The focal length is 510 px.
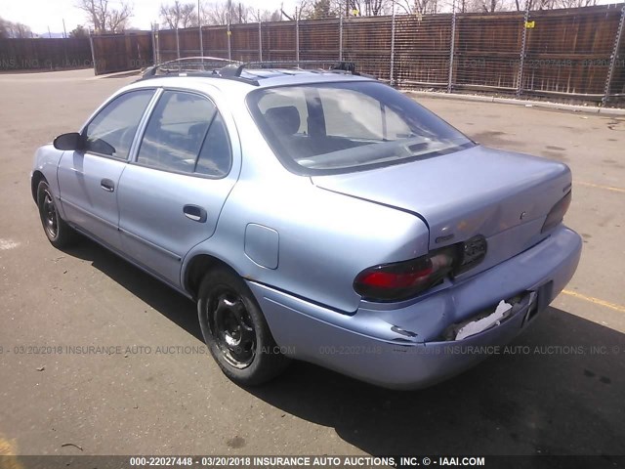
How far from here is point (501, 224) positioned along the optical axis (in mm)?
2391

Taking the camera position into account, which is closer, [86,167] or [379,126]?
[379,126]

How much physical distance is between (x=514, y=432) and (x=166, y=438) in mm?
1726

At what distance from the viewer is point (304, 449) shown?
8.05 feet

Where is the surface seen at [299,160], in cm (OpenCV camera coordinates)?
(-7, -38, 261)

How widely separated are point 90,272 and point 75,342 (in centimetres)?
119

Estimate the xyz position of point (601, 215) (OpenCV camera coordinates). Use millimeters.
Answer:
(3166, -209, 5586)

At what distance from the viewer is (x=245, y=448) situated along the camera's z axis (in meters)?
2.47

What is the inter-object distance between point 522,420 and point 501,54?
15.9 metres

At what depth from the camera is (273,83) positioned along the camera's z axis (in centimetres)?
306

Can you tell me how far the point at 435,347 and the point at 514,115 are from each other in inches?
502

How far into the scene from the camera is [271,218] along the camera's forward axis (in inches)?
94.6

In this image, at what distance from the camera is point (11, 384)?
9.73 feet

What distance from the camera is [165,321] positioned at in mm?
3621

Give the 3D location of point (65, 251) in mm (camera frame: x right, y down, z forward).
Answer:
(-2382, 165, 4918)

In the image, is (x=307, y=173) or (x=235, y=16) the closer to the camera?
(x=307, y=173)

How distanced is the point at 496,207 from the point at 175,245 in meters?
1.81

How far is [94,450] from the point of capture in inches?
97.2

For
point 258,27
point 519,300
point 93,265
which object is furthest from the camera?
point 258,27

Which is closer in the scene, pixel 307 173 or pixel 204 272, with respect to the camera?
pixel 307 173

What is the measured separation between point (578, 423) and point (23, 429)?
2.82 metres

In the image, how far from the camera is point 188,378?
300cm

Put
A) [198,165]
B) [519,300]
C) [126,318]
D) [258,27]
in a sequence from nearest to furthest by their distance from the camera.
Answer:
[519,300] → [198,165] → [126,318] → [258,27]
